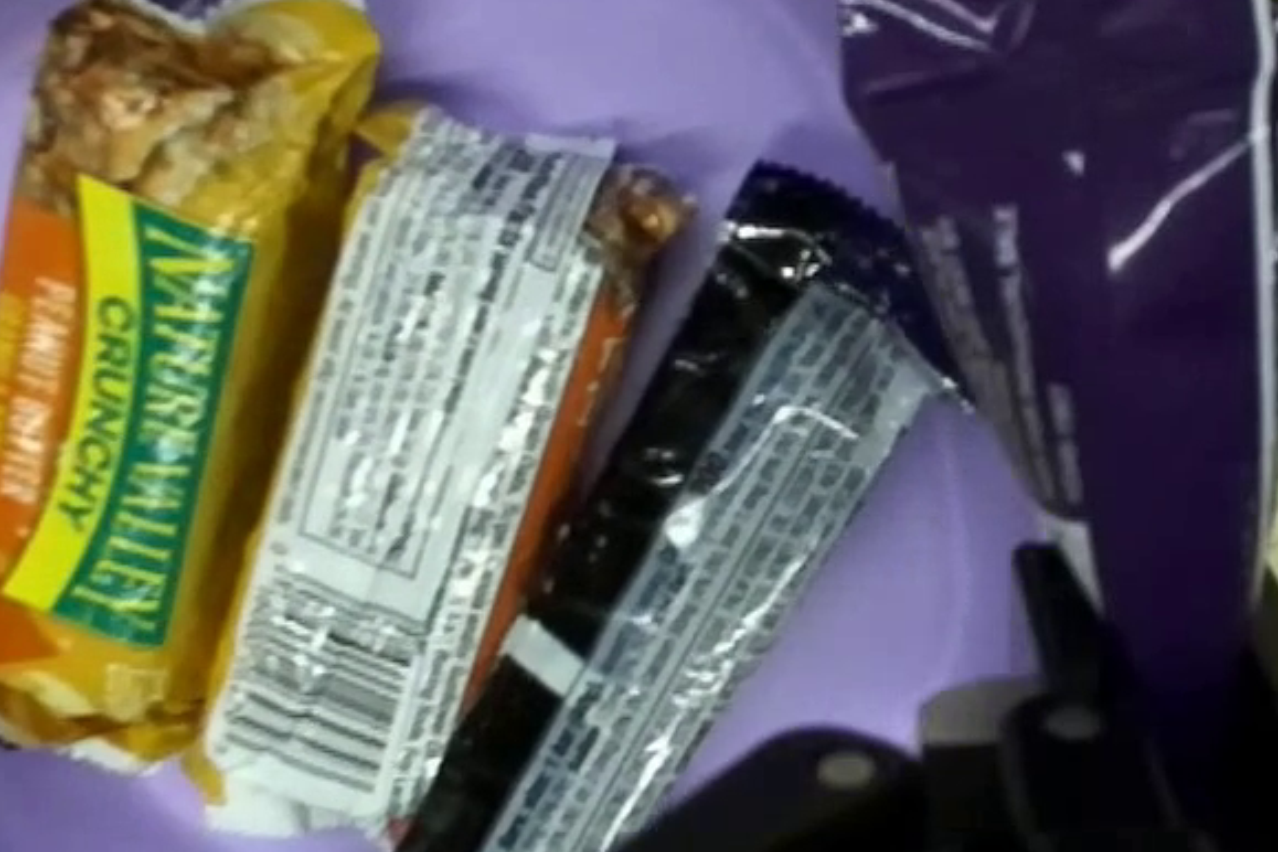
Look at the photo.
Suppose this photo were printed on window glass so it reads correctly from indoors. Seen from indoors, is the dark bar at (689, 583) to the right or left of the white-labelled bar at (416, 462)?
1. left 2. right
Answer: 2.
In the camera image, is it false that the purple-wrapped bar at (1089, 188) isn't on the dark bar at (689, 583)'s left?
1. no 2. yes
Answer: 1.
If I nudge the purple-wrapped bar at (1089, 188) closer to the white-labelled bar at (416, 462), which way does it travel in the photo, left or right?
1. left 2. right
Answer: 1.
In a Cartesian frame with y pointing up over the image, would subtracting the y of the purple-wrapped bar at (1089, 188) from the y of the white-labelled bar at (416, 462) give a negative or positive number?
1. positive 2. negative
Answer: 2.
